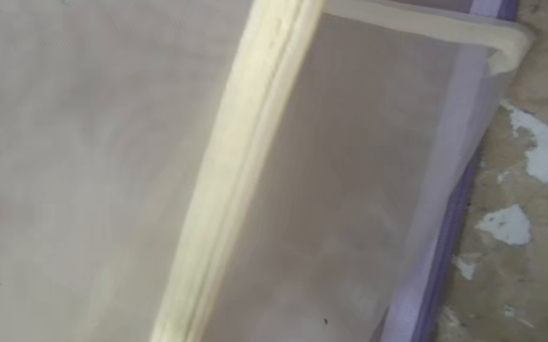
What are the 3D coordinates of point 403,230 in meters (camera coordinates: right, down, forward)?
(0.049, 0.023, 0.189)

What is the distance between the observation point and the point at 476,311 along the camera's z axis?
6.88 inches

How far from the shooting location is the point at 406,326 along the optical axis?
17.6cm

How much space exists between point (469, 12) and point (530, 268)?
10.4cm

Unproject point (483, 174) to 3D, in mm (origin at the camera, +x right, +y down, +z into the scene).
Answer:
(78, 1, 188)

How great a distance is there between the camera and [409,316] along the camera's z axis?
0.581 ft

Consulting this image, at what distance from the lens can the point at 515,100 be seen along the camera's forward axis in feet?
0.630

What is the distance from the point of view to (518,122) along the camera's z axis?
0.189 meters

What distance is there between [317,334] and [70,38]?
5.91 inches

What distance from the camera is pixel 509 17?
0.203 m

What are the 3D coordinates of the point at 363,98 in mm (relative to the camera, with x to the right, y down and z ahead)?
(39, -33, 210)

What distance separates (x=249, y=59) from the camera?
7.9 centimetres

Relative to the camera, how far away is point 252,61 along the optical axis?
0.259 feet

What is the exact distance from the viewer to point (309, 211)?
0.663 ft

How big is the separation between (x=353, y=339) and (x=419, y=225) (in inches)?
2.01
